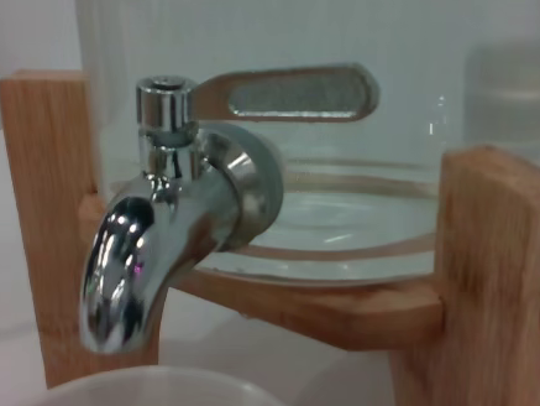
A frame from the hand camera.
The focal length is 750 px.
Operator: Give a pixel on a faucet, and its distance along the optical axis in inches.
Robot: (158, 230), 6.6 in
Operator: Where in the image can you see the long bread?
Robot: I can't tell, because I don't see any long bread.
